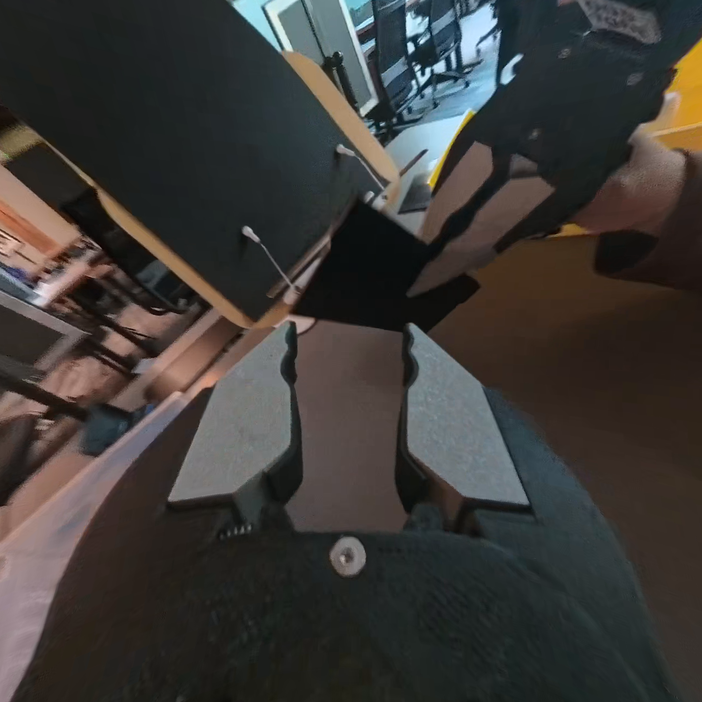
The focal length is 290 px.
The depth of the wood-edged black board at pixel (171,133) is 0.330 metres.
The estimated distance from the wood-edged black board at pixel (171,133) to point (352,207) is 0.331 metres.
The distance between the lens and point (494,616) is 0.043 metres.
Weighing point (230,99) against point (352,207) for camera distance, the nearer is point (352,207).
Point (336,627) appears at a camera distance of 0.042 metres.
